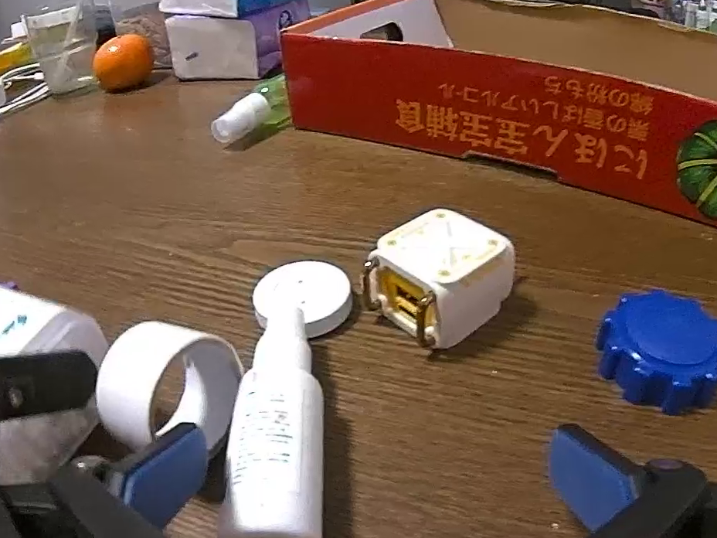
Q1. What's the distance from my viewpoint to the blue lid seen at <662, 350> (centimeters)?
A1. About 18.7 cm

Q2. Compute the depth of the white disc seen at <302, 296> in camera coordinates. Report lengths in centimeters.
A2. About 23.2 cm

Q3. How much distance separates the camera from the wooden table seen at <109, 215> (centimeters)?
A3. About 31.6 cm

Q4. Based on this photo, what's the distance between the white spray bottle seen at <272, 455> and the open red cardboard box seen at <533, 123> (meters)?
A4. About 0.233 m

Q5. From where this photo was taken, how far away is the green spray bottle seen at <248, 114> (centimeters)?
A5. About 37.1 cm

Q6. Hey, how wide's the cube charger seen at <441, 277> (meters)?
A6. About 0.056 m

